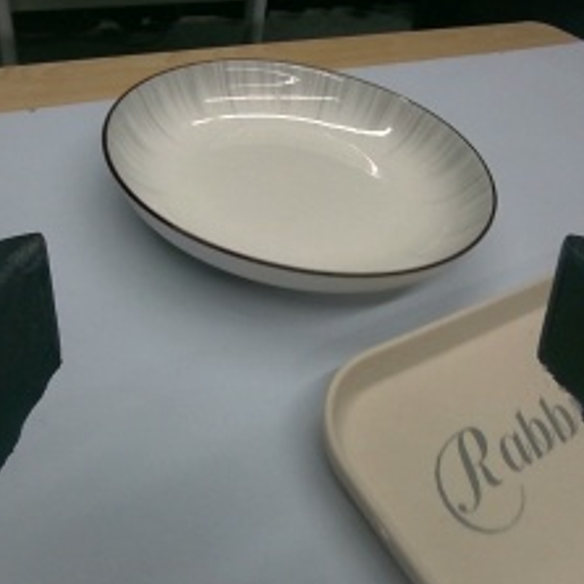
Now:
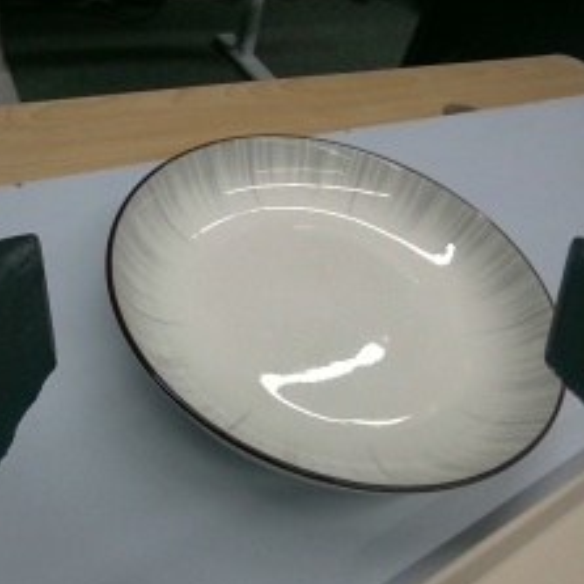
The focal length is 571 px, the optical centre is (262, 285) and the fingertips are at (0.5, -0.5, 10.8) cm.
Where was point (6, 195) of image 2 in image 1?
[21, 118]
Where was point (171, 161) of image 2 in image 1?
[157, 75]
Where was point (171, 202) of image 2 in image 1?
[158, 107]
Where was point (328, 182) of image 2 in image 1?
[298, 93]
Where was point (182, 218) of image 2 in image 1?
[166, 120]
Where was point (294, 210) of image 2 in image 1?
[266, 117]
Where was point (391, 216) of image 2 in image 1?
[354, 119]
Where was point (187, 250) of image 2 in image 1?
[172, 144]
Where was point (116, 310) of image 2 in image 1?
[115, 175]
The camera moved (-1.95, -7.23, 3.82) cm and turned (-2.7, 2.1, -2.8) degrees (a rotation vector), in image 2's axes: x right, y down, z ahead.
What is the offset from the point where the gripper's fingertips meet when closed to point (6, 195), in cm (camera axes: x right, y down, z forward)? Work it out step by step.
Match in image 1: (21, 118)
Lens distortion: small
Corrected for the turn = (21, 118) rotated by (2.7, -2.1, 2.8) degrees = (1, 73)
Shift in y = 73 - 195 = -122 px
Pixels from centre = 73 - 285 = -212 px
Depth = (focal length * move down - pixels from centre * move ahead) / shift = (571 * (-7.23) - (-212) * 3.82) / (-122) = (-4128.33 - (-809.84)) / (-122) = -3318.49 / (-122) = 27.2 cm
Right of the camera ≈ -12.3 cm
Down from the camera ≈ -4.4 cm
Offset = (right, down, depth) - fingertips = (-12.3, -4.4, 27.2) - (0.5, -0.5, 10.8) = (-12.8, -3.9, 16.4) cm
Between the fingers? no
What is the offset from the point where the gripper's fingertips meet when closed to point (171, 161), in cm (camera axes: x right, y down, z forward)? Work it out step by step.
Match in image 1: (157, 75)
Lens distortion: small
Corrected for the turn = (157, 75) rotated by (2.7, -2.1, 2.8) degrees = (144, 37)
Shift in y = 37 - 161 = -124 px
Pixels from centre = 37 - 285 = -248 px
Depth = (focal length * move down - pixels from centre * move ahead) / shift = (571 * (-7.23) - (-248) * 3.82) / (-124) = (-4128.33 - (-947.36)) / (-124) = -3180.97 / (-124) = 25.7 cm
Right of the camera = (x - centre x) * depth / focal length = (171 - 262) * 25.7 / 571 = -4.1 cm
Down from the camera = (y - centre y) * depth / focal length = (161 - 285) * 25.7 / 571 = -5.6 cm
Offset = (right, down, depth) - fingertips = (-4.1, -5.6, 25.7) - (0.5, -0.5, 10.8) = (-4.6, -5.1, 14.9) cm
Between the fingers? no
